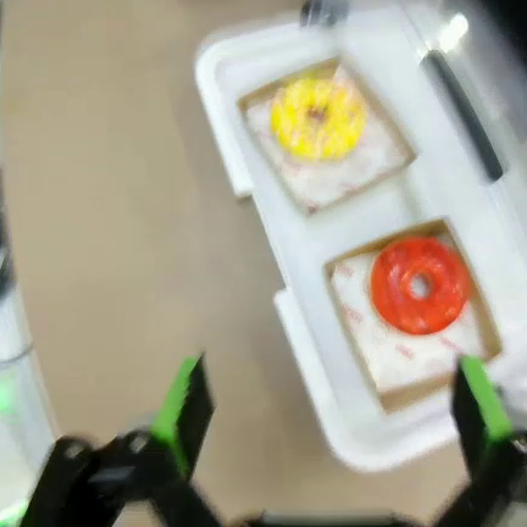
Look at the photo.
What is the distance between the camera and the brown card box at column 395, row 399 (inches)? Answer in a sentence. The brown card box at column 395, row 399 appears at a camera distance of 15.0 inches.
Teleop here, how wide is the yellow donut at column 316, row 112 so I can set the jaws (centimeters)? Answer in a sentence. The yellow donut at column 316, row 112 has a width of 9.2 centimeters.
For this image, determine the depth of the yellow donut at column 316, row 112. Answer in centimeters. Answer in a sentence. The z-distance from the camera to the yellow donut at column 316, row 112 is 42.4 centimeters.
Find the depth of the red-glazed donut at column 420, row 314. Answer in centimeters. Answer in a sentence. The red-glazed donut at column 420, row 314 is at a depth of 38.6 centimeters.
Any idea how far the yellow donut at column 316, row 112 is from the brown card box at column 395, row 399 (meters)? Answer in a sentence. Measured in 3D, the distance from the yellow donut at column 316, row 112 to the brown card box at column 395, row 399 is 0.284 meters.
